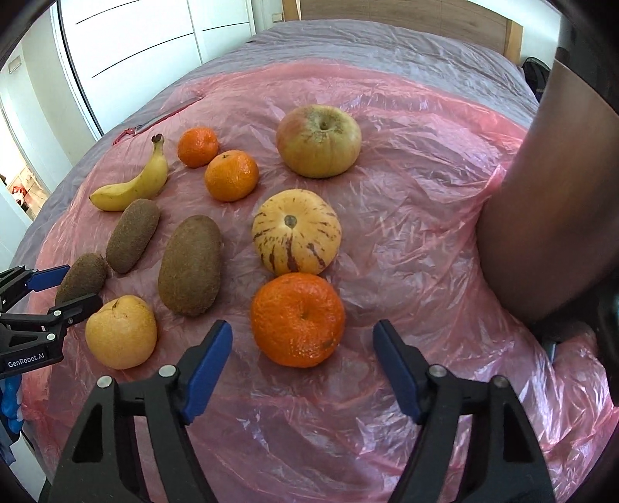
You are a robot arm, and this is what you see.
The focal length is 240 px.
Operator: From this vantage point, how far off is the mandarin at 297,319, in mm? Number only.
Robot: 100
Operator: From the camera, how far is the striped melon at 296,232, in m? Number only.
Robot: 0.122
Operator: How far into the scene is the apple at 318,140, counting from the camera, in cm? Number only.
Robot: 16.1
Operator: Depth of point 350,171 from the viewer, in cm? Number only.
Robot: 18.2
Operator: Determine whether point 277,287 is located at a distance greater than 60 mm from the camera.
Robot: Yep
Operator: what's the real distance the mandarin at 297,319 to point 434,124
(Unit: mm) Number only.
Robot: 246
